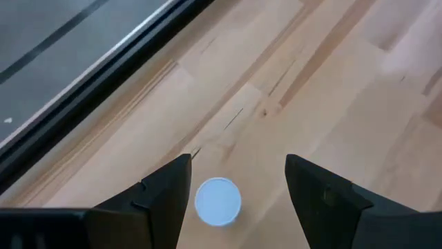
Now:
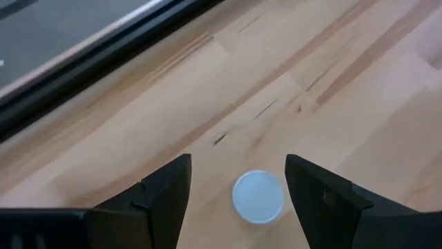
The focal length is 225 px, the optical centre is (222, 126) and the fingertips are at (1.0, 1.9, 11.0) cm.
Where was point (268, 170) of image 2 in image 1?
[236, 177]
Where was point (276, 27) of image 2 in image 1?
[232, 44]
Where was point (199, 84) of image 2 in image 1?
[170, 107]
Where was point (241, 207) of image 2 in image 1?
[202, 213]
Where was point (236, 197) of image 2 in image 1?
[198, 205]
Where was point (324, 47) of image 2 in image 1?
[279, 53]
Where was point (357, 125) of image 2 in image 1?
[320, 118]
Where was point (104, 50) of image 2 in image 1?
[91, 84]
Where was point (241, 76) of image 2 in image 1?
[206, 94]
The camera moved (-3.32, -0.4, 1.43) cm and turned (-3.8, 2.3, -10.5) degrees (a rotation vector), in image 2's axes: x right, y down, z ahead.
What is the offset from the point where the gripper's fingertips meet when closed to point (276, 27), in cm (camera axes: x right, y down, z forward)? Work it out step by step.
In image 1: (232, 44)
Lens distortion: small
Corrected for the turn = (232, 44) rotated by (3.8, -2.3, 10.5) degrees = (240, 29)
Shift in x = 240 - 276 = -36 px
Pixels from centre = 240 - 222 = 18 px
Depth = (focal length * move right - pixels from centre * move ahead) / shift = (225 * (-3.32) - 18 * 1.43) / (-36) = (-747 - 25.74) / (-36) = -772.74 / (-36) = 21.5 cm
Right of the camera = (x - centre x) * depth / focal length = (276 - 222) * 21.5 / 225 = 5.2 cm
Down from the camera = (y - centre y) * depth / focal length = (27 - 126) * 21.5 / 225 = -9.5 cm
Offset = (right, down, depth) - fingertips = (5.2, -9.5, 21.5) - (1.0, 1.9, 11.0) = (4.2, -11.4, 10.5) cm
Between the fingers? no
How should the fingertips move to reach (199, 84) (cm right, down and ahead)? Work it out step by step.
In image 1: (170, 107)
Lens distortion: small
Corrected for the turn = (170, 107) rotated by (3.8, -2.3, 10.5) degrees = (166, 81)
Shift in x = 166 - 199 = -33 px
Pixels from centre = 166 - 222 = -56 px
Depth = (focal length * move right - pixels from centre * move ahead) / shift = (225 * (-3.32) - (-56) * 1.43) / (-33) = (-747 - (-80.08)) / (-33) = -666.92 / (-33) = 20.2 cm
Right of the camera = (x - centre x) * depth / focal length = (199 - 222) * 20.2 / 225 = -2.1 cm
Down from the camera = (y - centre y) * depth / focal length = (84 - 126) * 20.2 / 225 = -3.8 cm
Offset = (right, down, depth) - fingertips = (-2.1, -3.8, 20.2) - (1.0, 1.9, 11.0) = (-3.1, -5.7, 9.2) cm
Between the fingers? no
